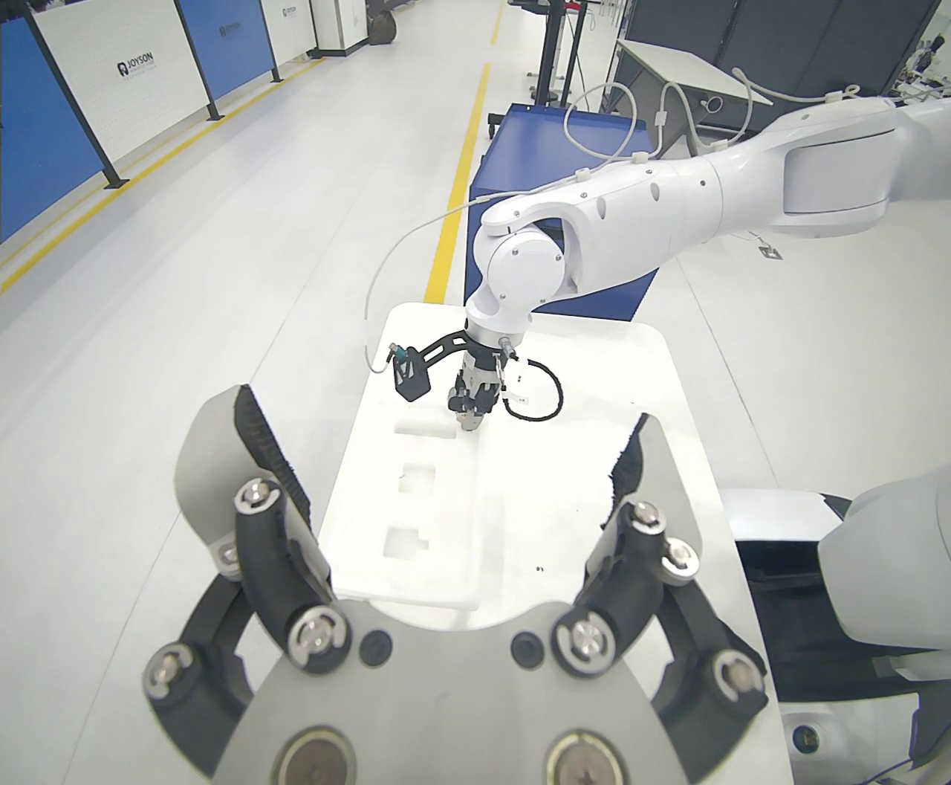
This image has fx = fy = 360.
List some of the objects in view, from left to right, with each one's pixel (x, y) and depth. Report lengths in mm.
- blue partition panel: [229, 39], 3165 mm
- white partition panel: [290, 26], 4045 mm
- black bag: [382, 29], 5198 mm
- grey desk: [700, 80], 1779 mm

